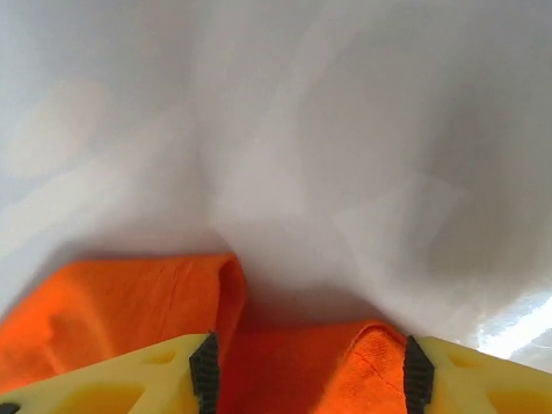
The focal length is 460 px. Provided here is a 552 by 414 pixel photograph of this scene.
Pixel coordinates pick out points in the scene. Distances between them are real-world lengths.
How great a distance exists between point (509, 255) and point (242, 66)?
64 millimetres

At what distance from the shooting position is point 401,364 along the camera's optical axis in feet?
0.379

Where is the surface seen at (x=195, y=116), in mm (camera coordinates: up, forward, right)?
(20, 100, -17)

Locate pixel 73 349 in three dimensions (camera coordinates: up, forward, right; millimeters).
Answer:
(-48, 160, -68)

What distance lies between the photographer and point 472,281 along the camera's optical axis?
0.307 feet

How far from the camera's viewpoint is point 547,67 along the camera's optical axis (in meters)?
0.067

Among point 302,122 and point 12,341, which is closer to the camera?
point 302,122

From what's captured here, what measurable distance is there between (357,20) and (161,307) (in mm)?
94

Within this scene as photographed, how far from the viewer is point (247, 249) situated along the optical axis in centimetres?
11.6

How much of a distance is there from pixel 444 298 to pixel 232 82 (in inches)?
2.55

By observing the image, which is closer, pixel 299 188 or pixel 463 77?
pixel 463 77

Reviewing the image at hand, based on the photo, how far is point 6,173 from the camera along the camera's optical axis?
0.141 m

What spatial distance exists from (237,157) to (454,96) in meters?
0.048

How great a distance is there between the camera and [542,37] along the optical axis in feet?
0.213

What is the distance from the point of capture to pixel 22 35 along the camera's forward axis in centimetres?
10.8

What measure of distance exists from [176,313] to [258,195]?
0.047 meters

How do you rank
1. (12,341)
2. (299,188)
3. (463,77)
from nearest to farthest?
(463,77), (299,188), (12,341)

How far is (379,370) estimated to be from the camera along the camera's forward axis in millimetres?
120

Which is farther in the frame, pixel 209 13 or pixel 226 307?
pixel 226 307

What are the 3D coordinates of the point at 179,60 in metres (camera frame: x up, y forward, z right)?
(0.030, 0.094, -0.020)

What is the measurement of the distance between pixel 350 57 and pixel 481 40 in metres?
0.022

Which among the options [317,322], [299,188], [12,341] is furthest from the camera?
[12,341]

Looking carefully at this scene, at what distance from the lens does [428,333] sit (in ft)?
0.349
